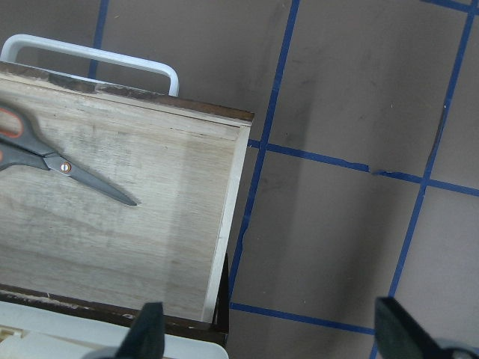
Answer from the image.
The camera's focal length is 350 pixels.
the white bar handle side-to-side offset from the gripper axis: 0.22 m left.
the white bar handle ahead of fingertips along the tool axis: 0.18 m.
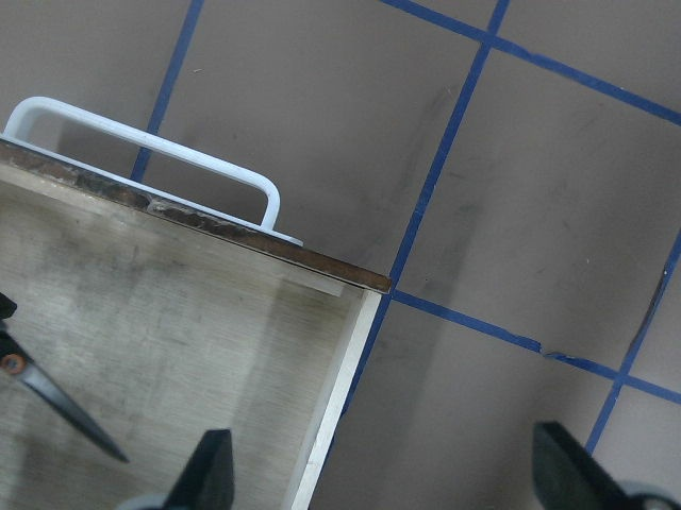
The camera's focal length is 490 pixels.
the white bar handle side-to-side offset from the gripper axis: 0.20 m left.
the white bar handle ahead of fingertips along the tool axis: 0.14 m.
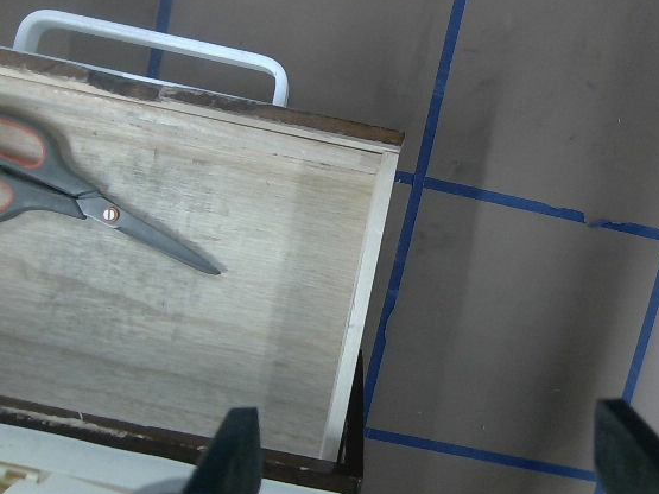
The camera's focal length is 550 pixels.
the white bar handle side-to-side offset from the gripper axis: 0.22 m left.
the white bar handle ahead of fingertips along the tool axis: 0.19 m.
